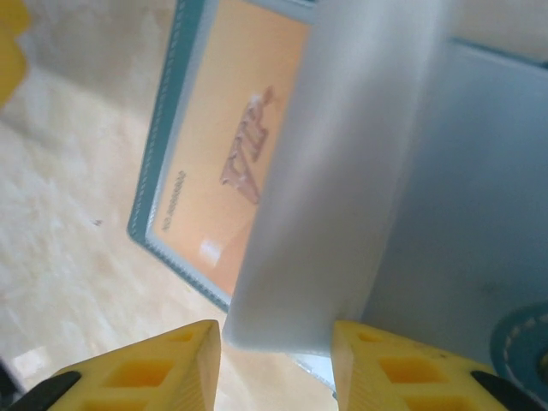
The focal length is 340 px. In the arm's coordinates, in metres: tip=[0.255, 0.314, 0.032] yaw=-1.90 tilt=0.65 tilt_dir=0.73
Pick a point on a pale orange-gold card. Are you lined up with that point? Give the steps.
Pale orange-gold card: pixel (233, 117)
Where the gripper would land if lowered vertically: (276, 336)
Error right in the picture ≈ -0.025 m
Error up in the picture ≈ 0.061 m
Picture right, in the arm's axes = (cos(yaw), sin(yaw)) = (cos(-1.90), sin(-1.90)) = (-0.323, -0.946)
Picture up, in the arm's axes = (-sin(yaw), cos(yaw)) = (0.946, -0.323)
Move = error right · picture right + error up · picture up = -0.025 · (-0.323, -0.946) + 0.061 · (0.946, -0.323) = (0.066, 0.004) m
New position = tip + move = (0.255, 0.314) + (0.066, 0.004) = (0.321, 0.318) m
Distance to move = √(0.066² + 0.004²) = 0.066 m
Lined up (within 0.02 m)? 0.066 ≥ 0.02, so no
